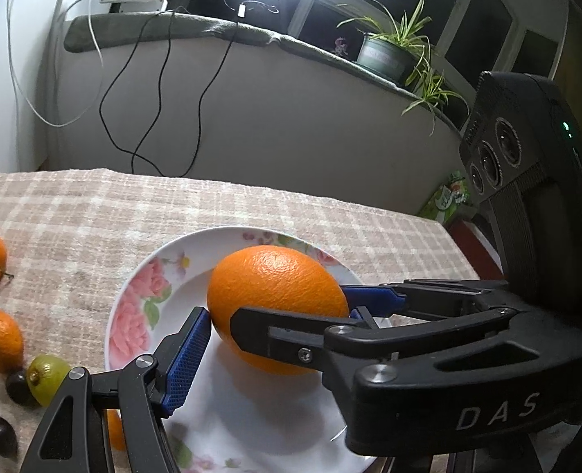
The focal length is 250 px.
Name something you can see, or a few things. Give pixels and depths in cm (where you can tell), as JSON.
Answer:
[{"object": "large orange", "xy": [278, 284], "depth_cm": 10.2}, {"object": "white floral plate", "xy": [134, 300], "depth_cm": 11.5}, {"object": "green fruit", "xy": [45, 377]}, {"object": "potted plant", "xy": [388, 50], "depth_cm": 47.2}]

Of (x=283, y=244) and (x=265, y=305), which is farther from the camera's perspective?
(x=283, y=244)

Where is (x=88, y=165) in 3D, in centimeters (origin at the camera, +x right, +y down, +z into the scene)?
(-44.0, -16.3, 40.4)

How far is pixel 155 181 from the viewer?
0.237 meters

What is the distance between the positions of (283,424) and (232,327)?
78 millimetres

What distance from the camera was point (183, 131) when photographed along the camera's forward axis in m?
0.452

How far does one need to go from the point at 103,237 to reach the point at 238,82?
39.4 cm

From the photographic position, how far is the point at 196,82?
0.383 metres

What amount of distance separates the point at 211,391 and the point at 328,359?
0.094 m

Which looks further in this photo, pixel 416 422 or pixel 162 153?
pixel 162 153

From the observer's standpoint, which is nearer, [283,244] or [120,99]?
[283,244]

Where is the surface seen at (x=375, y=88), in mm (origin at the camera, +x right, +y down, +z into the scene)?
(201, -348, 494)

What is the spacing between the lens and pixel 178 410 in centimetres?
9.6

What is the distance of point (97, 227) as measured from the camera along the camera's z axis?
0.166 m

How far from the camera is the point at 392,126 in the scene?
581mm

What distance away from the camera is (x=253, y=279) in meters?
0.105

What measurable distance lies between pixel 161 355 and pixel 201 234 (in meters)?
0.100

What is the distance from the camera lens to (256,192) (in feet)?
0.937
